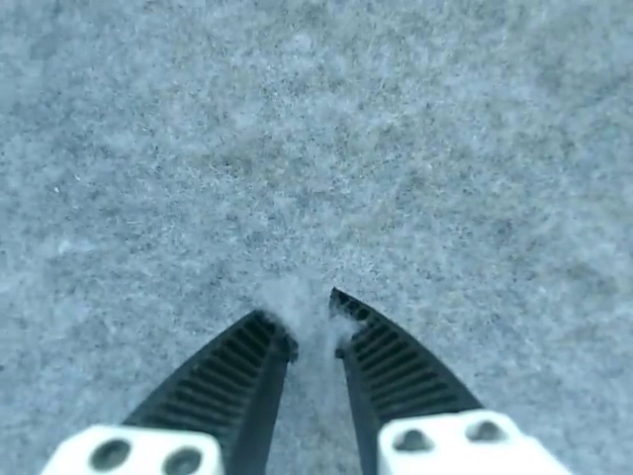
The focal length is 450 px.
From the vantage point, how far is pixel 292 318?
0.436ft

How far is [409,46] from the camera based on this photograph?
136mm

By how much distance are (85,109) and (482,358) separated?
147 mm

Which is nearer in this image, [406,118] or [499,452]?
[499,452]

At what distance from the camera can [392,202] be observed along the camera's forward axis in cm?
13.3

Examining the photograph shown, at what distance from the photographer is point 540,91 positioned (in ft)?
0.42

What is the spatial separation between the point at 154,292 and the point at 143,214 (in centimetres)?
2.5

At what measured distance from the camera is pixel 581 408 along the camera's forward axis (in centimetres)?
12.2

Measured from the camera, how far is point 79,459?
6.8cm

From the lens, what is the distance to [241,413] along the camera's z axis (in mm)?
86

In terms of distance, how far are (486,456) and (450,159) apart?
8.6 centimetres

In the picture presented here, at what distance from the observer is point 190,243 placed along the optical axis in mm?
141

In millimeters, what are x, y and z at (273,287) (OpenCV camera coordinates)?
(-13, 15, 136)

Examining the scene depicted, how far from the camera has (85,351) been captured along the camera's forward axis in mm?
143

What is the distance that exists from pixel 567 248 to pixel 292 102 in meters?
0.09

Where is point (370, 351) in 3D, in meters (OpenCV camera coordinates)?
(0.013, 0.027, 0.106)

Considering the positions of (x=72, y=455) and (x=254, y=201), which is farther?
(x=254, y=201)

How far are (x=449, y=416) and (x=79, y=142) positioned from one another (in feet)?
0.45

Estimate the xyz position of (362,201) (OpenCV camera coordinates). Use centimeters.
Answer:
(1.4, -1.1, 13.4)

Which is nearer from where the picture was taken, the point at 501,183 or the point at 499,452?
the point at 499,452

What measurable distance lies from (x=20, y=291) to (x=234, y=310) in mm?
73
